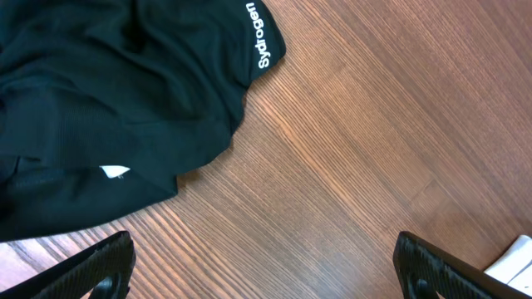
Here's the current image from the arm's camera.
From what the wrist cam shows, up or down to be dead-on the black garment at (128, 71)? -> Up
gripper pushed 200 mm where it points... still short of the black garment at (128, 71)? -> No
How far does the black garment at (128, 71) sit to either side of the jaws? -> Left: 96 mm
